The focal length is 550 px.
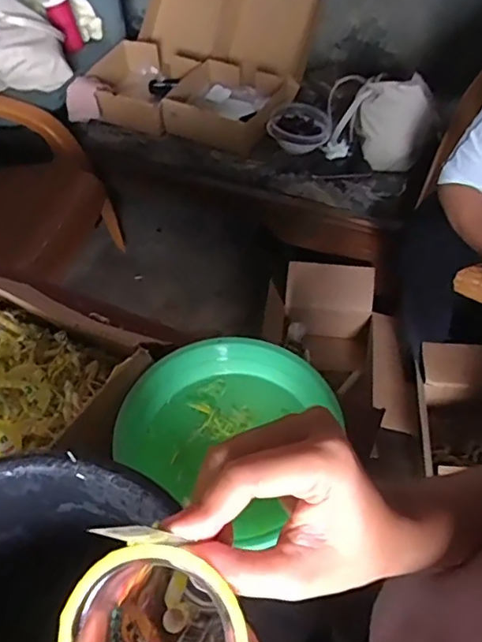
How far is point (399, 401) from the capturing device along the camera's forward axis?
1264 millimetres

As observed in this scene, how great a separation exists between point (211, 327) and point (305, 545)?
1.417 m

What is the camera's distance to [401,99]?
1.351 metres

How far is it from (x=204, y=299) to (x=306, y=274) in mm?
332

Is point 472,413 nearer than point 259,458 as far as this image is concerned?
No

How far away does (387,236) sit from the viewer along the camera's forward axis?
1.380m

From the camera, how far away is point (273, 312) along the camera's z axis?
4.453ft

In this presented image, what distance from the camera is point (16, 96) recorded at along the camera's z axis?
147.2cm

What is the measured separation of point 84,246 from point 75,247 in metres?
0.046

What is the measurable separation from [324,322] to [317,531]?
4.190 ft

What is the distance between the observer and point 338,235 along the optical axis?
1454 millimetres

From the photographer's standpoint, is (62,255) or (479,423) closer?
(479,423)

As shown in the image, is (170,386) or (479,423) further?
(479,423)

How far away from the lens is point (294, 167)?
144.0cm

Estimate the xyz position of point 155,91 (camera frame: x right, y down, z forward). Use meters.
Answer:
(-0.246, -0.659, 1.602)

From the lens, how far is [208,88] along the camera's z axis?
1.624 metres

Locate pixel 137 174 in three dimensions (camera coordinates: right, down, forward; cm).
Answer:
(-29.8, -42.2, 160.8)

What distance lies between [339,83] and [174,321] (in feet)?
2.703

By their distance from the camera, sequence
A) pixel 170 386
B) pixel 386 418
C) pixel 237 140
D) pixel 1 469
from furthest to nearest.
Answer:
pixel 237 140 → pixel 386 418 → pixel 170 386 → pixel 1 469

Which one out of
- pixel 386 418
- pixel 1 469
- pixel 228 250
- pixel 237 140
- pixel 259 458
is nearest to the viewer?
pixel 259 458

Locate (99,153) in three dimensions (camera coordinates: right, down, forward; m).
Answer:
(-0.407, -0.480, 1.597)

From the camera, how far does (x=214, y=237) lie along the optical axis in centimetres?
162.1

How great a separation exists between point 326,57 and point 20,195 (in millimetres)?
999
